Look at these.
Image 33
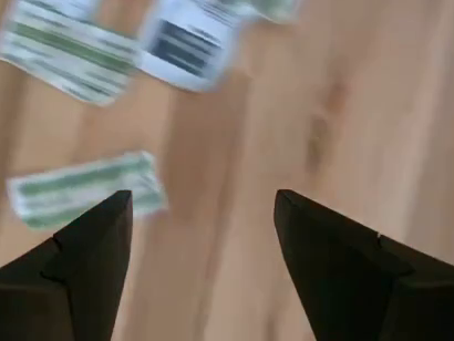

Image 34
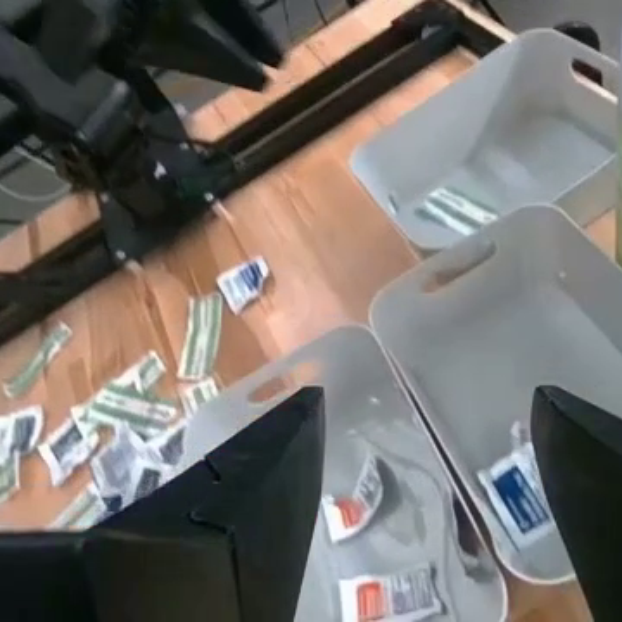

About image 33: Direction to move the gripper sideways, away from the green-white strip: right.
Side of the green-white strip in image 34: left.
